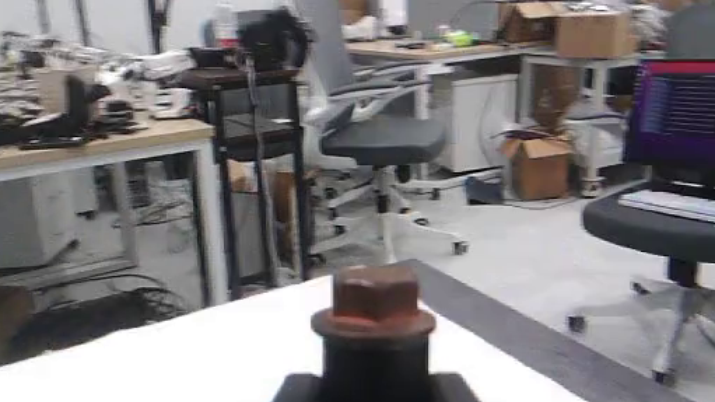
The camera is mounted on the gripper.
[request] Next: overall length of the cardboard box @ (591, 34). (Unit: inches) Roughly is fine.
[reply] That's around 14 inches.
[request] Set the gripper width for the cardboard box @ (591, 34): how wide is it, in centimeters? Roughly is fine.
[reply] It measures about 21 centimeters.
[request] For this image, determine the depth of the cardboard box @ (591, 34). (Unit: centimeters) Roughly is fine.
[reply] It's about 325 centimeters away.
